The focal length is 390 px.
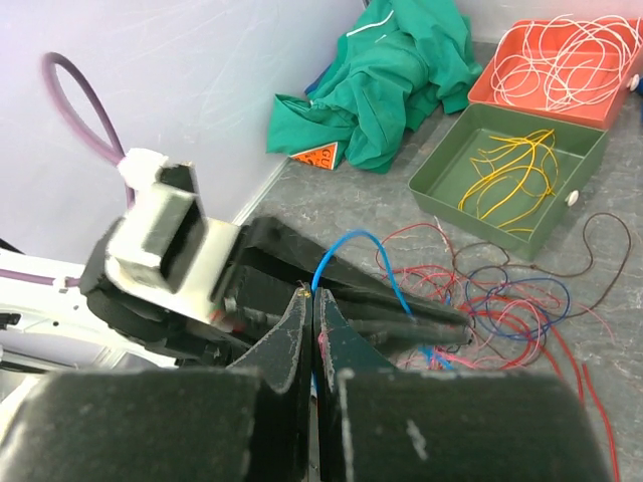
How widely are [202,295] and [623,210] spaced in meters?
0.55

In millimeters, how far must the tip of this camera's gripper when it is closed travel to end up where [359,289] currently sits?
71

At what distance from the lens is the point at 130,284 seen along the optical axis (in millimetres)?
200

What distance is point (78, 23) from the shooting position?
0.57 meters

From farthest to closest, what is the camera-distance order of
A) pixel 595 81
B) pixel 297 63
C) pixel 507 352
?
pixel 297 63
pixel 595 81
pixel 507 352

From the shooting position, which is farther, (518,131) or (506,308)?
(518,131)

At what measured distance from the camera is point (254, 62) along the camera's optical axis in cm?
77.2

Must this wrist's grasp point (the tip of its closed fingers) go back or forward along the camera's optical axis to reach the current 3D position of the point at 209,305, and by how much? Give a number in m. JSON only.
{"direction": "forward", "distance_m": 0.055}

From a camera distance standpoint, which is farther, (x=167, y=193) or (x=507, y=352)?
(x=507, y=352)

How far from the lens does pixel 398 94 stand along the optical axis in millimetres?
630

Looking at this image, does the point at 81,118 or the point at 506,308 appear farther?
the point at 81,118

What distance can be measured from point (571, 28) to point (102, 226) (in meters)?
0.85

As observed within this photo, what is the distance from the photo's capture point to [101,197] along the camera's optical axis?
27.11 inches

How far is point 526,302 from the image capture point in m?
0.50

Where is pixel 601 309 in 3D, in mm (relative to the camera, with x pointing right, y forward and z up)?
(334, 461, -80)

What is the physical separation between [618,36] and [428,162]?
315mm

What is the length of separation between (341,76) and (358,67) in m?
0.07

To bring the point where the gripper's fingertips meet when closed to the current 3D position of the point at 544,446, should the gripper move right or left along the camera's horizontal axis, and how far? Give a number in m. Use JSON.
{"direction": "right", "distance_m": 0.019}

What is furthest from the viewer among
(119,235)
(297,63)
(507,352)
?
(297,63)

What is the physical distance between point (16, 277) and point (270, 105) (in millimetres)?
614

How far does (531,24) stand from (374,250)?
0.45 m

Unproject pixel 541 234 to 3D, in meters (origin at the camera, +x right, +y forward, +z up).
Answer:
(0.282, 0.496, 0.010)

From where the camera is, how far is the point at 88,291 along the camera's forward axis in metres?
0.23

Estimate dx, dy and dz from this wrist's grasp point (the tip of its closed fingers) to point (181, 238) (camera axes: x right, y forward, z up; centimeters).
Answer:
(-6.2, 3.3, 2.2)

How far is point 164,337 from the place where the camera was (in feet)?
0.85

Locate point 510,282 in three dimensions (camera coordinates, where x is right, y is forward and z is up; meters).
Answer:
(0.254, 0.520, -0.054)

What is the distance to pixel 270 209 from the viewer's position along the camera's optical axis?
2.614 ft
